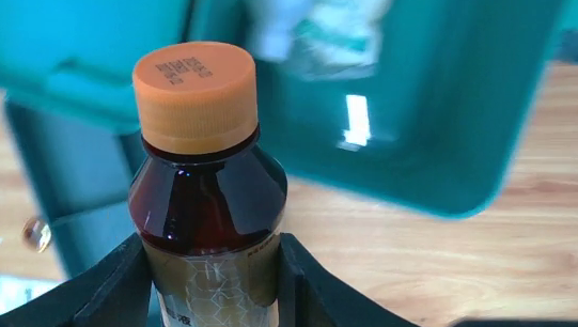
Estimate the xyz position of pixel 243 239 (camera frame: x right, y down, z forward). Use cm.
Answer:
(-1.1, 1.9, 11.1)

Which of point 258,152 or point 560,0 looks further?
point 560,0

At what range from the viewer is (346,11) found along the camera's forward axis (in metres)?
0.310

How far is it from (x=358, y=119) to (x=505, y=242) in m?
0.143

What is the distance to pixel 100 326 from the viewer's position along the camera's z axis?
84mm

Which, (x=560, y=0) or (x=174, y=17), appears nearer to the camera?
(x=560, y=0)

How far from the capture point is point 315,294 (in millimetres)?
91

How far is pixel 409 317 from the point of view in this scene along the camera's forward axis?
36.9 centimetres

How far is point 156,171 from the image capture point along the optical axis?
0.349 feet

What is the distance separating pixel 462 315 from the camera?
1.207ft

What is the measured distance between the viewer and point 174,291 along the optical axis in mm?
120

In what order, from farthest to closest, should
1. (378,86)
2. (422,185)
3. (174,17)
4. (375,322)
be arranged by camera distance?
(378,86) → (422,185) → (174,17) → (375,322)

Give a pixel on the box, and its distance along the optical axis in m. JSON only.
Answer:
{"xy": [467, 110], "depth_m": 0.263}

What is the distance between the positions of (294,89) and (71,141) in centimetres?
17.9

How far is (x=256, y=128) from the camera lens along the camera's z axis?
110 millimetres

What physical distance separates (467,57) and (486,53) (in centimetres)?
2.9

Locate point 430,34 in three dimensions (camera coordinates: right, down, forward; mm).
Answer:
(94, -87, 327)

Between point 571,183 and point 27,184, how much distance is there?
1.360 feet

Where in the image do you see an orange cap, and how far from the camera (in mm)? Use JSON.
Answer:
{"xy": [197, 105], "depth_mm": 94}
